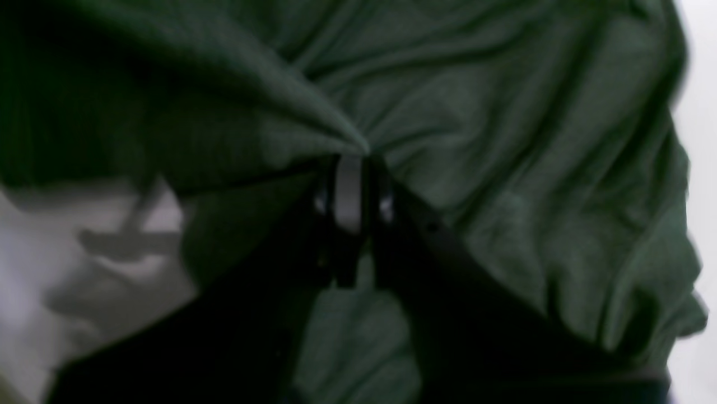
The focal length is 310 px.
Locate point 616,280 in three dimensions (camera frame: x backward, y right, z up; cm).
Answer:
(-18.0, 15.2, -4.6)

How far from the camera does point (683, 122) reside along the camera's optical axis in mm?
191

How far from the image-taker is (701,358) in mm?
254

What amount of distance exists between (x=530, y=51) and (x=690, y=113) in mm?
133

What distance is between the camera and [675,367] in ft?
0.819

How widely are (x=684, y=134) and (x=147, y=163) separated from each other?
310mm

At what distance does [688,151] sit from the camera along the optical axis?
0.199 metres

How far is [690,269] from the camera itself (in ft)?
0.630

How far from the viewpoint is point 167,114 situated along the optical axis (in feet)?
0.428

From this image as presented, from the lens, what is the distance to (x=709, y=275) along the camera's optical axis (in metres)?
0.231

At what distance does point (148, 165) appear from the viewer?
135 mm

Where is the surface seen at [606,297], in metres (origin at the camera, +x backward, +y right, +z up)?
(-0.181, 0.147, -0.056)

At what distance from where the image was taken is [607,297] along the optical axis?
7.13 inches

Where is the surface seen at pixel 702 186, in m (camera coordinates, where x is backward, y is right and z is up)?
(-0.209, 0.238, 0.011)
